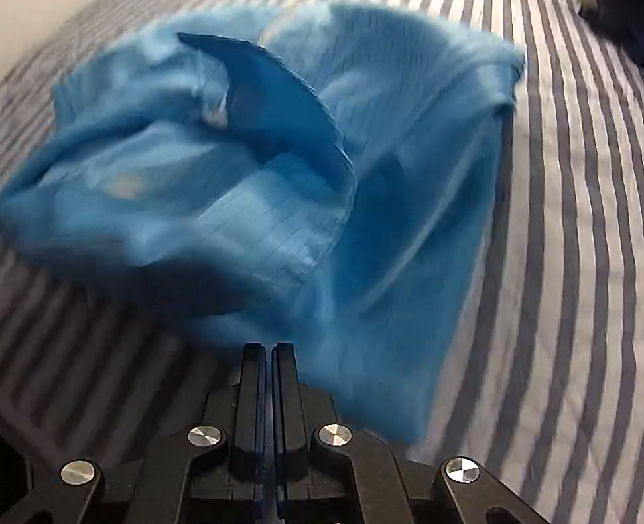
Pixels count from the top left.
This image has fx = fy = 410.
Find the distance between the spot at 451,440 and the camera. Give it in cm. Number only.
13.9
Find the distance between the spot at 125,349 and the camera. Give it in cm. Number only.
17.2
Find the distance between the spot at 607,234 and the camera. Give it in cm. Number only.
16.8
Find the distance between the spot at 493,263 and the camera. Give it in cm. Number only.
17.3
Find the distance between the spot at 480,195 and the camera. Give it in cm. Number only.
18.4
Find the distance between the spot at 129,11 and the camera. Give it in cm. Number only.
39.4
